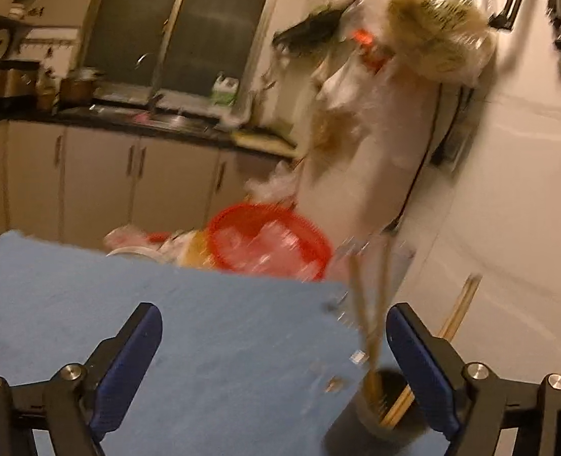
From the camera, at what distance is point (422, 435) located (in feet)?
0.963

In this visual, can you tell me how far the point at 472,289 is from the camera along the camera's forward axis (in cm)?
26.1

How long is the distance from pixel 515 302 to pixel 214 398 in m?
0.466

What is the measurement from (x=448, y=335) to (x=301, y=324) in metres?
0.241

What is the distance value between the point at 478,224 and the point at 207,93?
1741mm

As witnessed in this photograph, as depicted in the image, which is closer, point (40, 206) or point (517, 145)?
point (517, 145)

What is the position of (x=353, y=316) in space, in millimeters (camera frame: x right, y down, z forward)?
(117, 141, 476)

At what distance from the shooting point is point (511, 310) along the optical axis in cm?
39.5

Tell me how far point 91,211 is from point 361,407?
1446 mm

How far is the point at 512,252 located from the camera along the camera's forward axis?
1.355 feet

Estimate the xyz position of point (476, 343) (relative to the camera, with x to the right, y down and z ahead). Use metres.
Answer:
(0.347, 0.207, 0.447)

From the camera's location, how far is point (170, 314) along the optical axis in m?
0.383

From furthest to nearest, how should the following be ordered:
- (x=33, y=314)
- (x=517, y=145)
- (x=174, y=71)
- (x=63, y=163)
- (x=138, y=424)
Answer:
(x=174, y=71) → (x=63, y=163) → (x=517, y=145) → (x=33, y=314) → (x=138, y=424)

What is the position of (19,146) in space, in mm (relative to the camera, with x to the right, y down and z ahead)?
(-1214, -373, 1030)

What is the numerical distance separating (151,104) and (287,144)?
2.582ft

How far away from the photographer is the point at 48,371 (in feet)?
0.751

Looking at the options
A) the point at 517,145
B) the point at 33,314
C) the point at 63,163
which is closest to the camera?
the point at 33,314

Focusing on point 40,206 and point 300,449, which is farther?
point 40,206

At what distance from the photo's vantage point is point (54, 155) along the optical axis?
1.116 metres

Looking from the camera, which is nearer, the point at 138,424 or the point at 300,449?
the point at 138,424

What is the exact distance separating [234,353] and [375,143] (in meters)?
0.702

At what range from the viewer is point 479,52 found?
413 mm

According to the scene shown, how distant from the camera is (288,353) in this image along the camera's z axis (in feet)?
1.271
